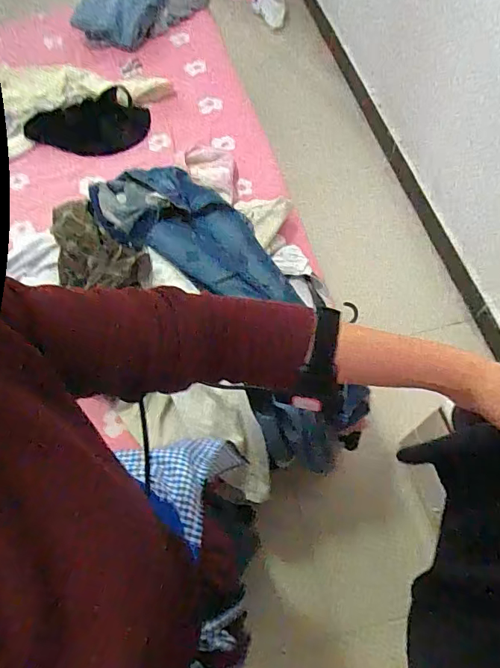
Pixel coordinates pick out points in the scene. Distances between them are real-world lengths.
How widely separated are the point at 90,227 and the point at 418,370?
101.8 centimetres

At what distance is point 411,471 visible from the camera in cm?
136.7

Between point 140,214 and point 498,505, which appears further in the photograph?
point 140,214

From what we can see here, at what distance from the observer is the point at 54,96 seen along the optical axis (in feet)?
5.31

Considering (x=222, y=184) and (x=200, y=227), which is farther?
(x=222, y=184)

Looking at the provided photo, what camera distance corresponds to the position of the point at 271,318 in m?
0.42

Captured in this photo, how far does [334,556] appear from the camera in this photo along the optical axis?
1398 millimetres

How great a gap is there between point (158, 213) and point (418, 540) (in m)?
1.17

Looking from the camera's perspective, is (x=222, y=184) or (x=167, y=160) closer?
(x=222, y=184)

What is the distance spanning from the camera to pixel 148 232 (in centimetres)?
117.6

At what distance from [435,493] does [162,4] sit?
6.637 feet

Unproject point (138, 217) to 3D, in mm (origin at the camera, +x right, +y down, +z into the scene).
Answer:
(-287, -300, 1187)

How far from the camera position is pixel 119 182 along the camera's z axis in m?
1.23

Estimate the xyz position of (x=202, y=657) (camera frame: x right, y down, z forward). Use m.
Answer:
(-0.041, 0.279, 0.398)

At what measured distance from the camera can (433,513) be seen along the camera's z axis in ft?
4.34

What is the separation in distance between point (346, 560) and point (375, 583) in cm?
9.8

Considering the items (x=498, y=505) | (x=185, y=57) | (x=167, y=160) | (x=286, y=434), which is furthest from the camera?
(x=185, y=57)

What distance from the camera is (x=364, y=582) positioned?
1.33m

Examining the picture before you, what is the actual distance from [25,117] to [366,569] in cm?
181.5

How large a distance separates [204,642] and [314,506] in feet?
3.71

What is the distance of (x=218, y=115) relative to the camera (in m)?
1.60

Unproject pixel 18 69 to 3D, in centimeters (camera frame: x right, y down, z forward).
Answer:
(-83.9, -95.8, 167.2)

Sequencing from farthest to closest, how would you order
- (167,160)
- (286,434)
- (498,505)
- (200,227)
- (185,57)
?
(185,57) > (167,160) > (200,227) > (286,434) > (498,505)
